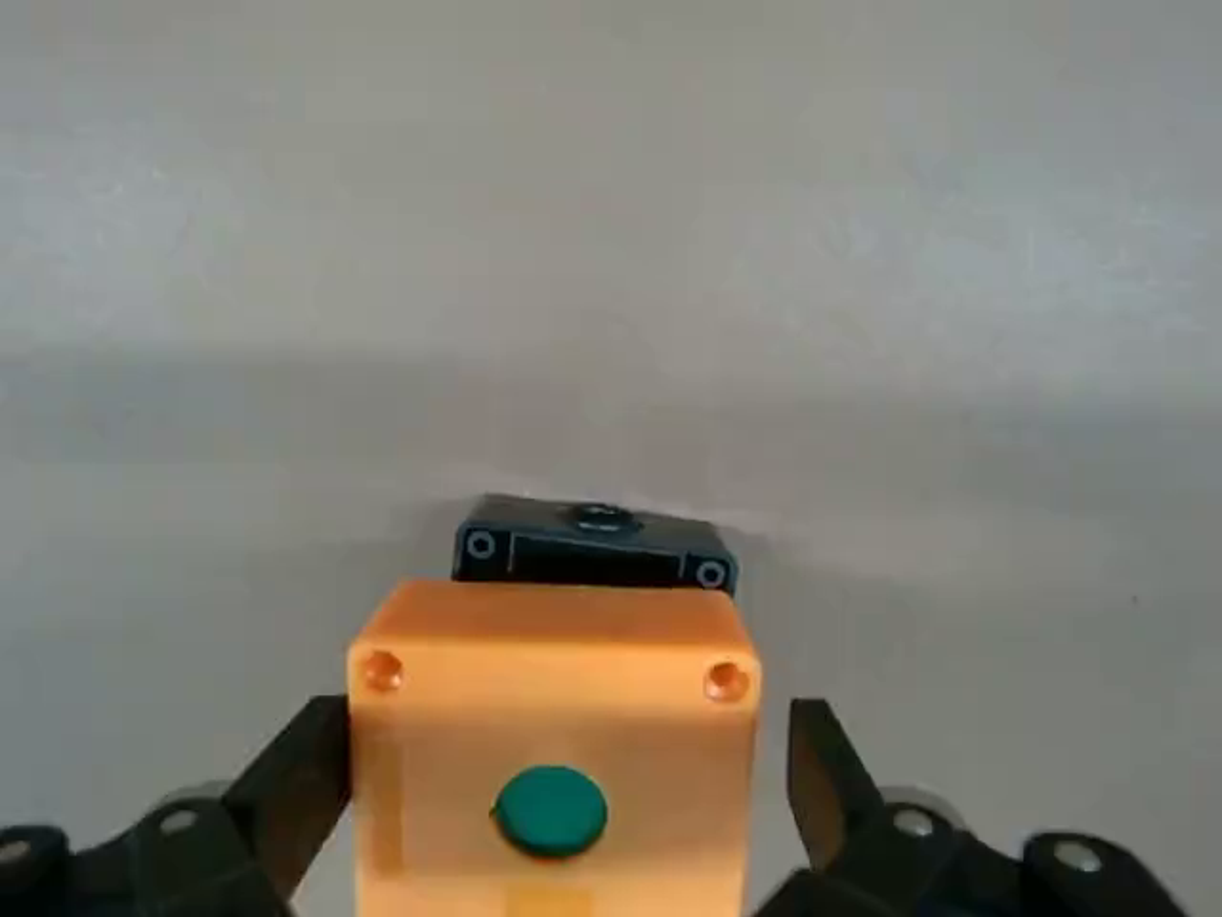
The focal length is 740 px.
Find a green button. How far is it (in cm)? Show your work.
Pixel: (552, 812)
Opposite edges: (491, 810), (606, 810)
Apparent span = 606 - 491 = 115 px
Physical span ~ 2.1 cm
Depth = focal length * physical span / apparent span = 740 * 2.1 / 115 = 13.5 cm
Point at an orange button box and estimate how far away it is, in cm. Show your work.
Pixel: (556, 753)
Opposite edges: (352, 748), (755, 748)
Apparent span = 755 - 352 = 403 px
Physical span ~ 7.3 cm
Depth = focal length * physical span / apparent span = 740 * 7.3 / 403 = 13.4 cm
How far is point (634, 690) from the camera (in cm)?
13.3
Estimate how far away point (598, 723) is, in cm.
13.4
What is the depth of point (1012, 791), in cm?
23.3
